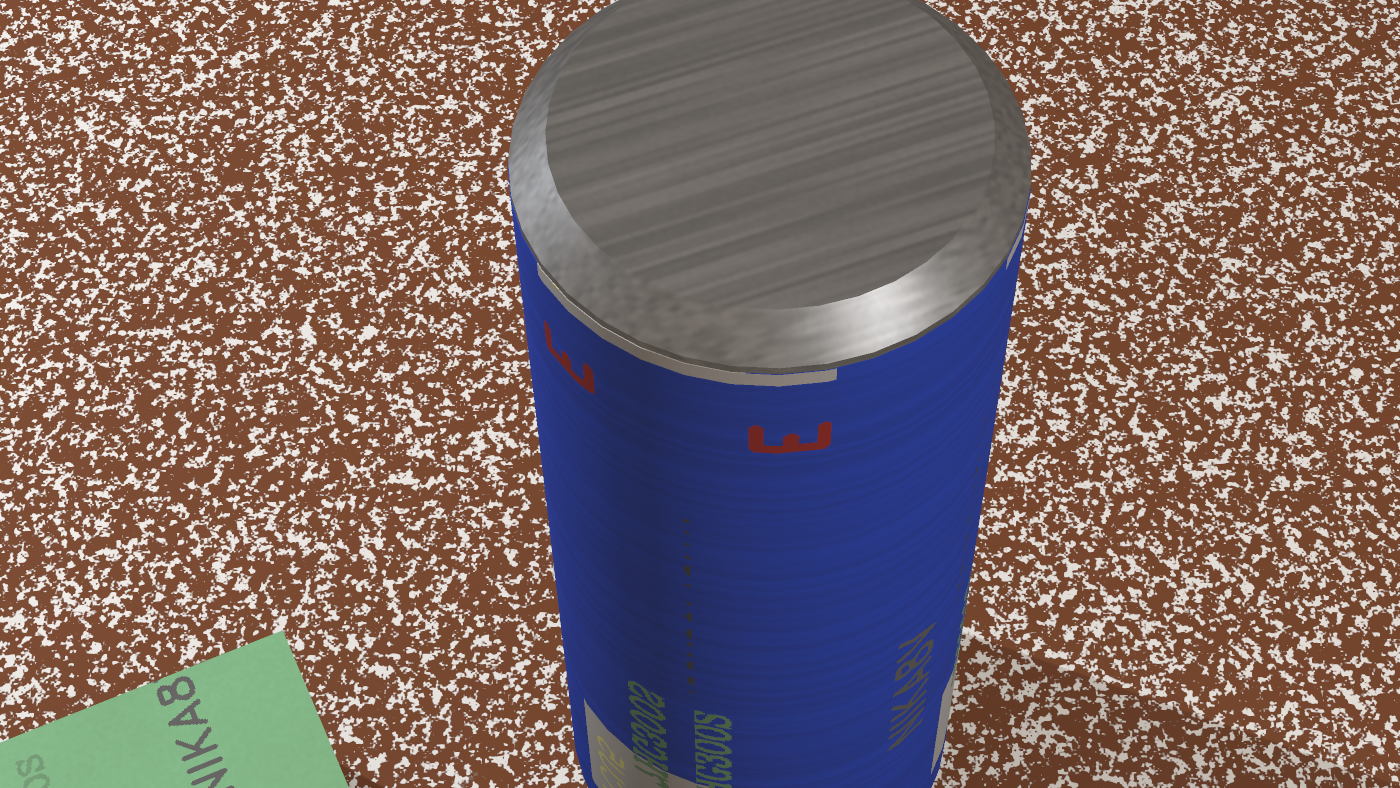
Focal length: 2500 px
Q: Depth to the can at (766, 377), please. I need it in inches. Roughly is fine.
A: 9 inches
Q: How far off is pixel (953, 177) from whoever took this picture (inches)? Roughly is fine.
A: 10 inches
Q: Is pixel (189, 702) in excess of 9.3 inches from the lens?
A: yep
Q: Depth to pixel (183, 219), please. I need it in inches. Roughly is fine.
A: 16 inches
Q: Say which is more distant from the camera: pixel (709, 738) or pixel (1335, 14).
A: pixel (1335, 14)
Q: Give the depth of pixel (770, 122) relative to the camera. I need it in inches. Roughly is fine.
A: 10 inches
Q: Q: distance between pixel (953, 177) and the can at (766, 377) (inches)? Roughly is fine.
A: 1 inch
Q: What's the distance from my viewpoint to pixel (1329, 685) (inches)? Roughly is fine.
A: 14 inches
